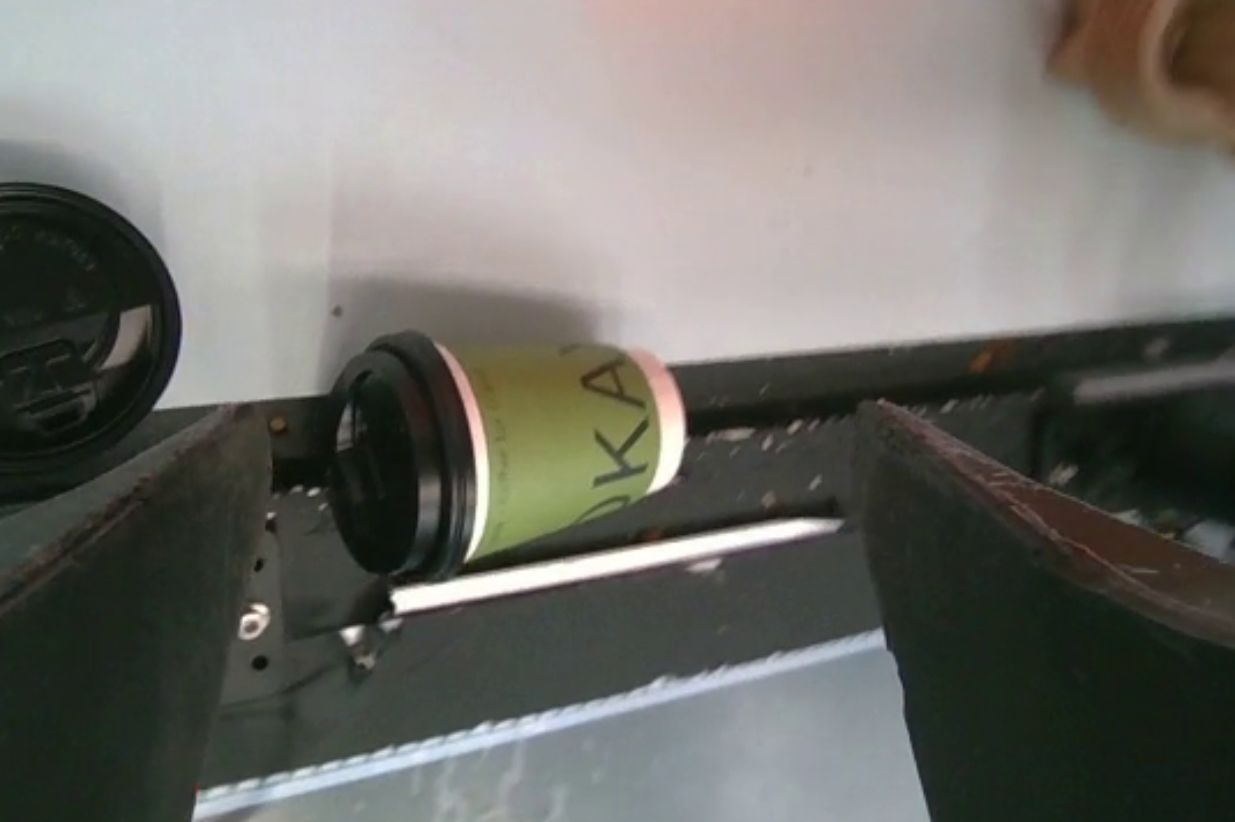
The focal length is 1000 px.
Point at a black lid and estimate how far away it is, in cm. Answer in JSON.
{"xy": [15, 312], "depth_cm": 31.9}
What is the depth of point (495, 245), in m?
0.41
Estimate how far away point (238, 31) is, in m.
0.35
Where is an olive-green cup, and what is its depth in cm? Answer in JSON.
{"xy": [511, 439], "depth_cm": 33.8}
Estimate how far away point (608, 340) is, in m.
0.43
